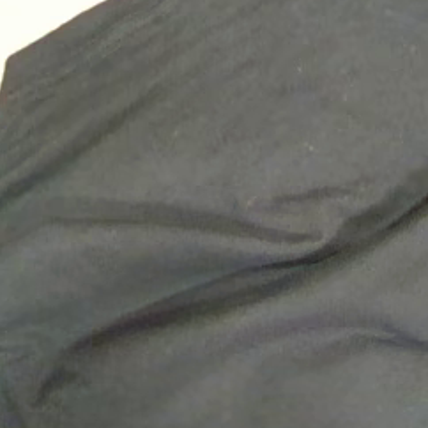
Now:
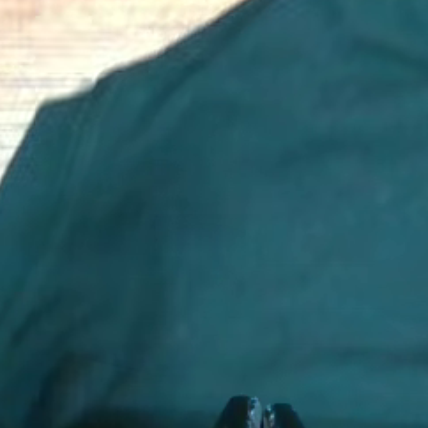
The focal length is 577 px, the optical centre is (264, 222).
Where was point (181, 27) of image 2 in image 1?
out of view
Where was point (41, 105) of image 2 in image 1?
out of view
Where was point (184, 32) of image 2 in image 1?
out of view
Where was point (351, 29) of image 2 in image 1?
out of view
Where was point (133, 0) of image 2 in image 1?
out of view
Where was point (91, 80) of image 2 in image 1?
out of view
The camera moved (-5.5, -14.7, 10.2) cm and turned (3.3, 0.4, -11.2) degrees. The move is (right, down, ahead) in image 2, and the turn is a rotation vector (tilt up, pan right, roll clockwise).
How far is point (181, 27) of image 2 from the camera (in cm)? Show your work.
Same point in image 1: out of view, so can't triangulate
Depth by eye ≈ 22.8 cm
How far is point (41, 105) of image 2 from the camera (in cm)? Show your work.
Same point in image 1: out of view, so can't triangulate
Depth by eye ≈ 20.9 cm
